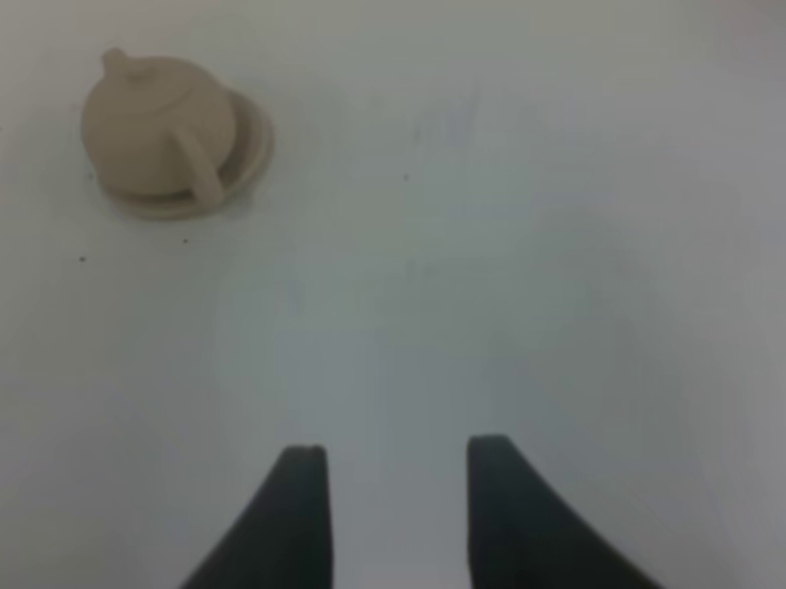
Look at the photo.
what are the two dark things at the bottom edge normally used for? they're gripper fingers, used for grabbing and holding things.
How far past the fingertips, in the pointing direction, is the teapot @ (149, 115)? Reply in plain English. It's 13.7 inches.
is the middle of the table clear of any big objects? yes, the middle of the table is empty apart from small specks.
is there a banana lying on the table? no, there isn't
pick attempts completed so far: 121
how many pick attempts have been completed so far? 121 pick attempts
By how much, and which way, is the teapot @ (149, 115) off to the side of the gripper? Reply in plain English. Looks like 4.3 inches to the left.
